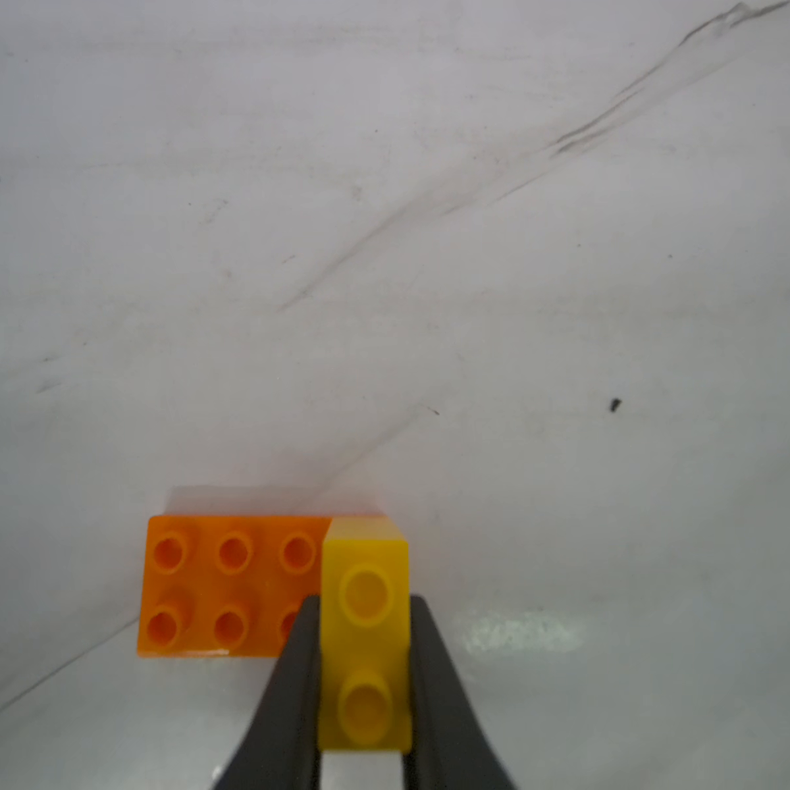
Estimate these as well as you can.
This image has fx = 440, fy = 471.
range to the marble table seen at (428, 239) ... 14 centimeters
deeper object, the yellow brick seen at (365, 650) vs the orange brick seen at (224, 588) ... The orange brick
